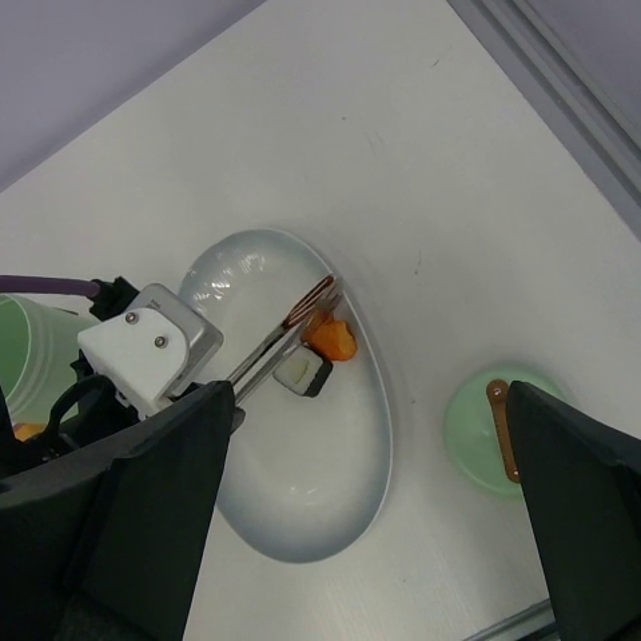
What about the white plate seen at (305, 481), within 850 millimeters of the jaw tips? True or false?
True.
